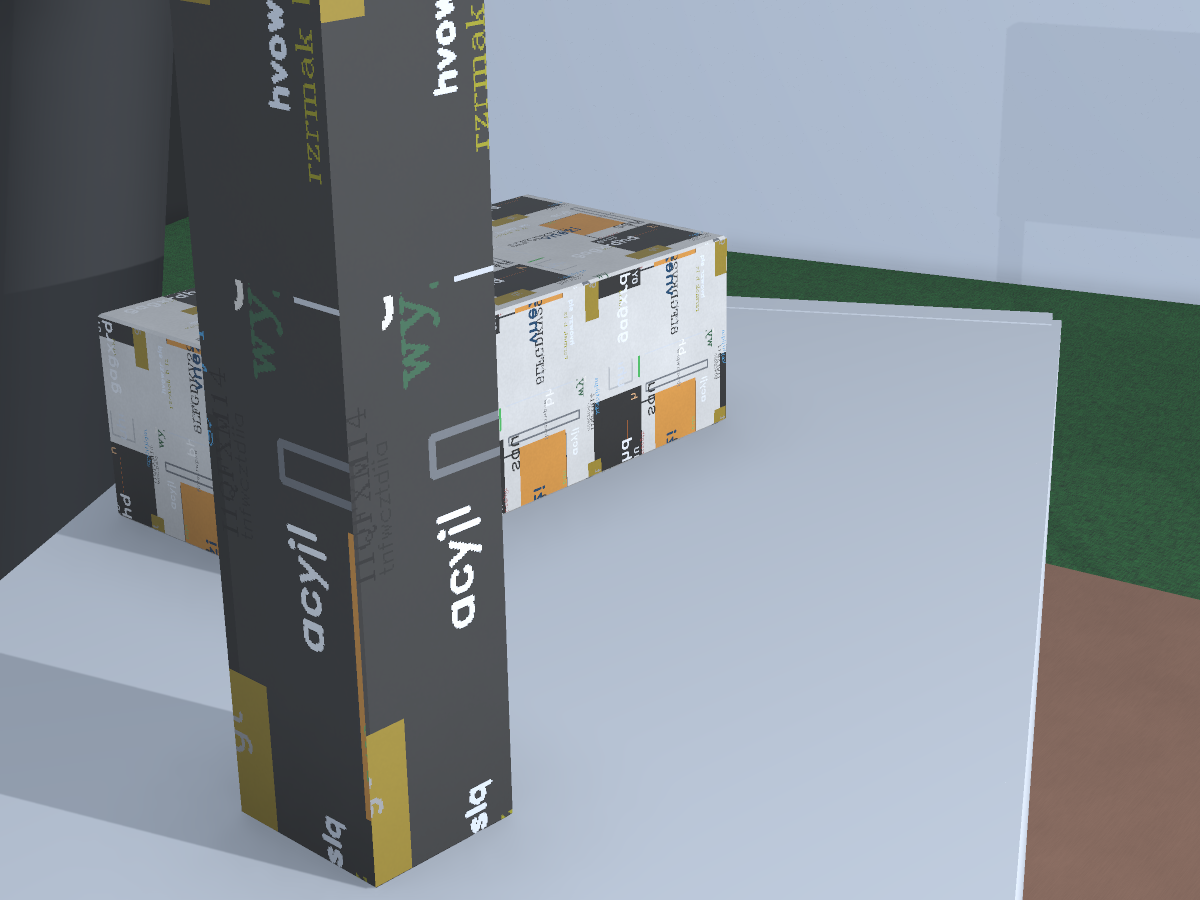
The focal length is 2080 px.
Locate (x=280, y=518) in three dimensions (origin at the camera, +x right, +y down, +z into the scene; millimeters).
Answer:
(-63, 13, 408)

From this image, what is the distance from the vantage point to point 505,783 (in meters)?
0.443

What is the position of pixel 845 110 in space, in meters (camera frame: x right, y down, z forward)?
(0.504, -0.696, 4.266)

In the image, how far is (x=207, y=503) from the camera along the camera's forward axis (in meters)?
0.573

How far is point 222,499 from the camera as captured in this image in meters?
0.421

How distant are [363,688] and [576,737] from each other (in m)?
0.087

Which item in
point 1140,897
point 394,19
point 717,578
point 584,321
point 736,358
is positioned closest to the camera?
point 394,19

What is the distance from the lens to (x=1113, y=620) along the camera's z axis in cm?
133.1

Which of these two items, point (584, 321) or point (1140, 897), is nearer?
point (584, 321)

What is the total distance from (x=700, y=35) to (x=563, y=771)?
400.5cm

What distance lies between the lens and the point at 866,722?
48.4cm

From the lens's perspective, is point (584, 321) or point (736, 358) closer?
point (584, 321)

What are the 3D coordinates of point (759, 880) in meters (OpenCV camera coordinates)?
(0.032, 0.087, 0.423)

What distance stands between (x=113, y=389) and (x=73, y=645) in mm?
91

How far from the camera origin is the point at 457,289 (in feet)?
1.304

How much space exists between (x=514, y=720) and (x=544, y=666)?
0.092 ft

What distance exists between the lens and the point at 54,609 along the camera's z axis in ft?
1.797

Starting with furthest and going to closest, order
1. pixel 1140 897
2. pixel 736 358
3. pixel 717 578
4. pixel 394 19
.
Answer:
pixel 1140 897 → pixel 736 358 → pixel 717 578 → pixel 394 19

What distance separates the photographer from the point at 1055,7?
4008 millimetres

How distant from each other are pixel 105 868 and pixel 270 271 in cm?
13.4

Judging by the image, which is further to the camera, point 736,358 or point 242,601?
point 736,358

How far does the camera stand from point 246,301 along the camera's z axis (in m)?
0.396

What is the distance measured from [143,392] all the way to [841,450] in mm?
214
